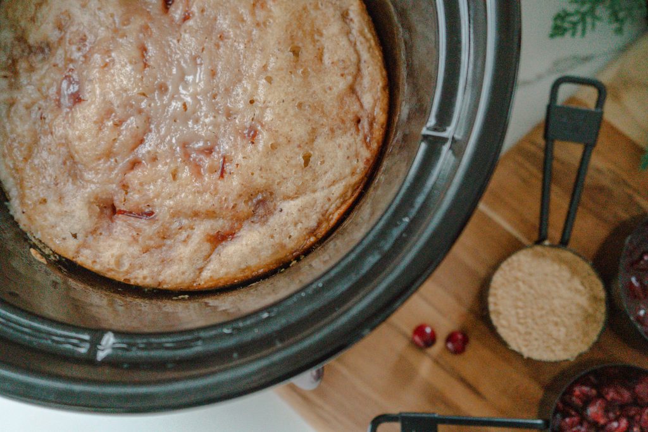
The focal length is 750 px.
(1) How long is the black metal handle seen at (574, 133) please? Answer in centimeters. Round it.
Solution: About 9 cm.
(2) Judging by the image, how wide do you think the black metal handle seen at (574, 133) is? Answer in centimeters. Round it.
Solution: About 3 cm.
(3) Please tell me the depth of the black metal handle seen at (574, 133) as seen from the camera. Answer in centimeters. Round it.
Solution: About 43 cm.
